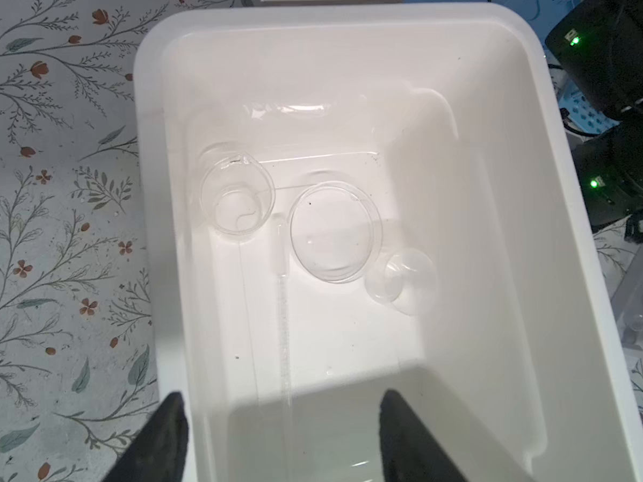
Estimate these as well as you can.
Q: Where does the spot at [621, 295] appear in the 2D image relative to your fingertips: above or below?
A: Above.
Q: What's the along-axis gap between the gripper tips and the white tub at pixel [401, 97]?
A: 22.2 centimetres.
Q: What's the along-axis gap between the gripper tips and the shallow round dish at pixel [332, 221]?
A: 25.2 centimetres.
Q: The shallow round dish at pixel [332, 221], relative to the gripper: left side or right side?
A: Right.
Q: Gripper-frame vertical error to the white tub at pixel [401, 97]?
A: Up: 3.3 centimetres.
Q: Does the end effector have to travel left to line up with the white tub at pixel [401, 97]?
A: No.
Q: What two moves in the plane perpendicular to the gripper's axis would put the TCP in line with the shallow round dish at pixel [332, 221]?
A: Right: 5.4 centimetres; down: 8.5 centimetres.
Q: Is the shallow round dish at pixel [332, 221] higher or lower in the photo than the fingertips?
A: Higher.
